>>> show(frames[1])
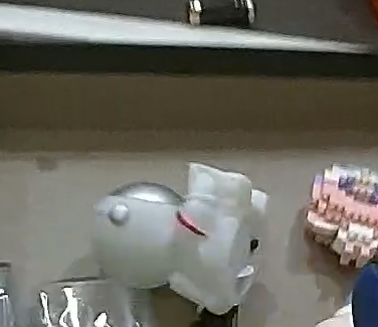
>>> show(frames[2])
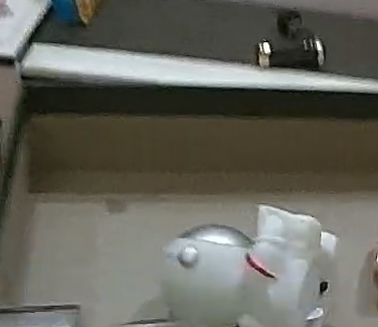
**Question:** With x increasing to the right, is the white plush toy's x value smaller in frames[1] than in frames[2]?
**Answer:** yes

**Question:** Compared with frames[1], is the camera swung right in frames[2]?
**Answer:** no

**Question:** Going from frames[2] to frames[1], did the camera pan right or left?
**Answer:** right

